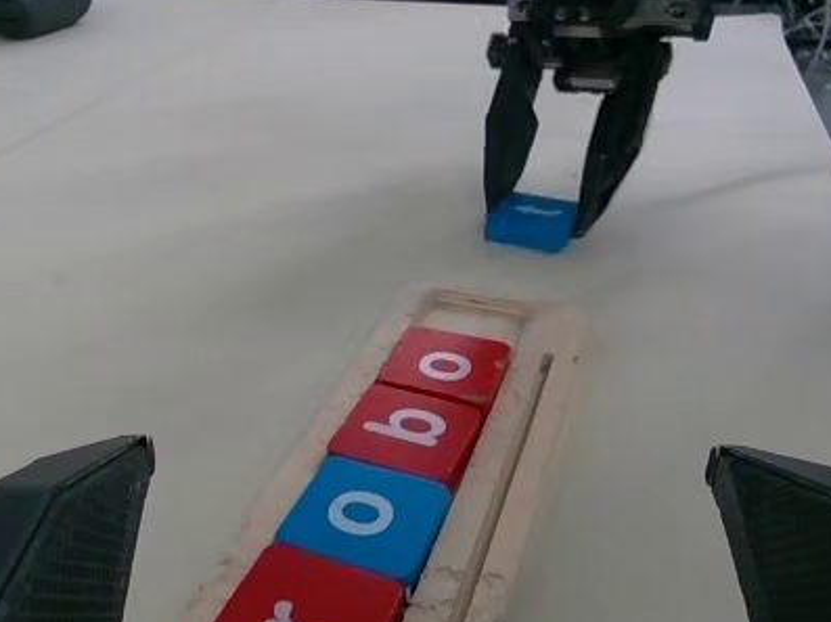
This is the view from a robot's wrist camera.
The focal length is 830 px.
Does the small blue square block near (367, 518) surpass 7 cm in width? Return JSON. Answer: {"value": false}
